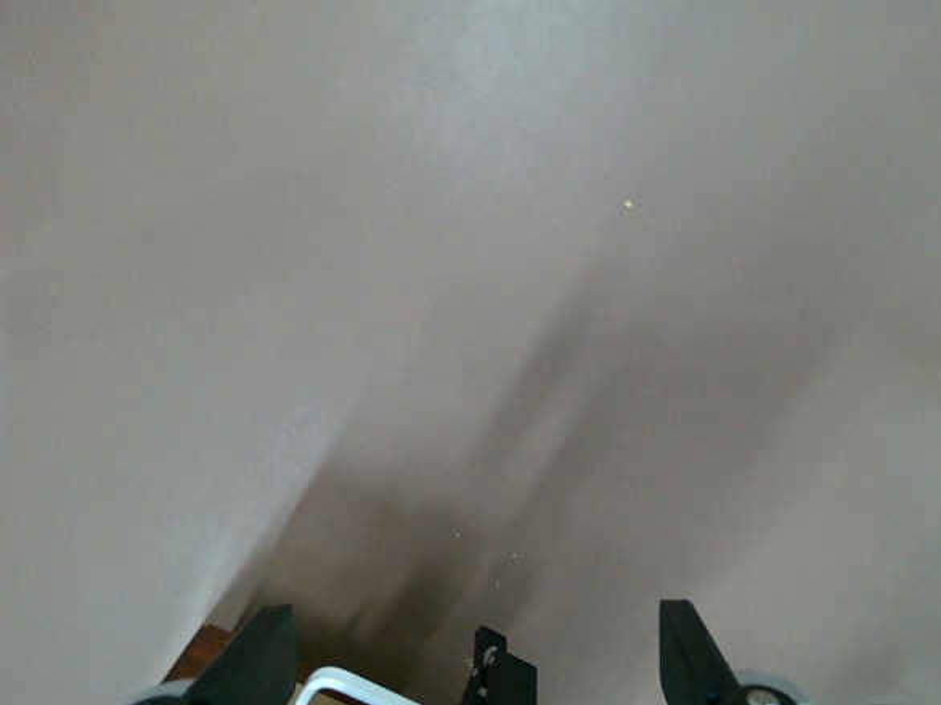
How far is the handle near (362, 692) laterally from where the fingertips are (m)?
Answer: 0.085 m left
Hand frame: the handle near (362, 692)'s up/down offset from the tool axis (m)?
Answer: 0.157 m down
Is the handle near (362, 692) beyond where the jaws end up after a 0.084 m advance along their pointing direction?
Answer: yes
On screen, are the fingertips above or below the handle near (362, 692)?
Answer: above
